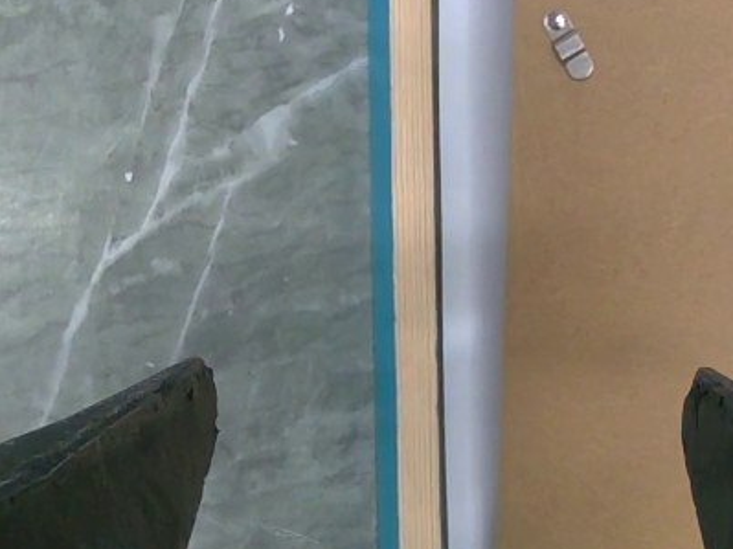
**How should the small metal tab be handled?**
Turn it gently without bending it.

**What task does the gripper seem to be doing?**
It seems to be working over the back of what looks like a picture frame.

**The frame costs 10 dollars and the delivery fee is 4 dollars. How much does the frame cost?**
The frame costs 10 dollars.

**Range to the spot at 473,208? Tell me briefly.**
Estimated at 27.8 cm.

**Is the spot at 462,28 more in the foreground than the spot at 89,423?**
no

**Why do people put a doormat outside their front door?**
People use a doormat to wipe dirt off their shoes before going inside.

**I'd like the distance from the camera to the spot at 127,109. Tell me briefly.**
Somewhere near 25.4 cm.

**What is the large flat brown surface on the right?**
It looks like a backing board, probably made of fiberboard.

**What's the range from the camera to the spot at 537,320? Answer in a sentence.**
That's 24.6 cm.

